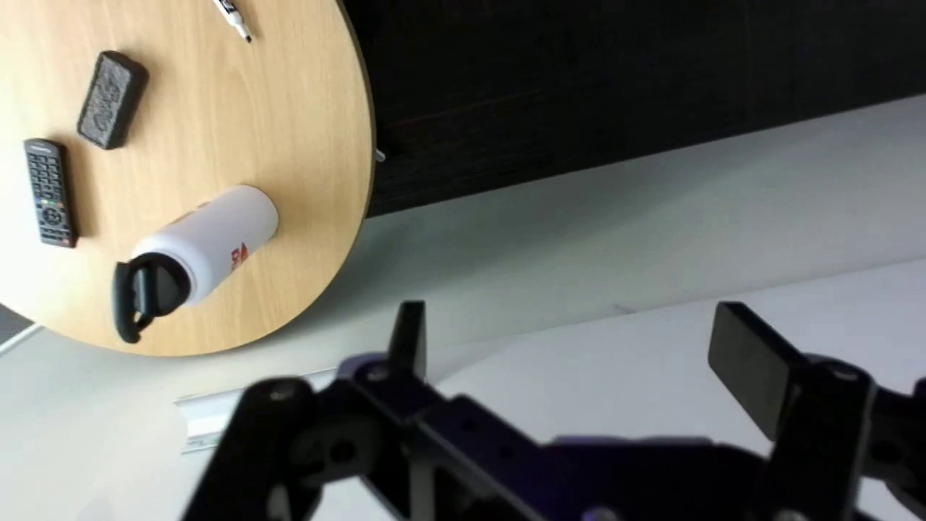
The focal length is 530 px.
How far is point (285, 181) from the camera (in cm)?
75.0
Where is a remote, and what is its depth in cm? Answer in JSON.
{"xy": [51, 191], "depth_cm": 74.5}
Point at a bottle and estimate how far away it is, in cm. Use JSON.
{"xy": [225, 228], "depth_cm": 64.7}
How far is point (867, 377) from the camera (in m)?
0.115
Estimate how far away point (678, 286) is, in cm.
77.1
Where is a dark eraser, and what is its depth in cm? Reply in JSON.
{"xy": [109, 102], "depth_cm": 68.8}
